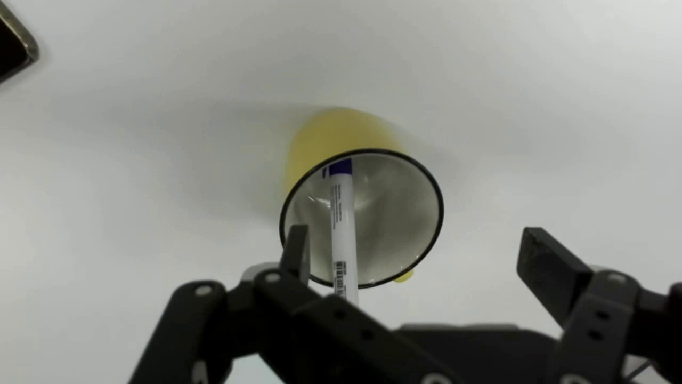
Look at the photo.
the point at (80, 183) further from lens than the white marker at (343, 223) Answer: yes
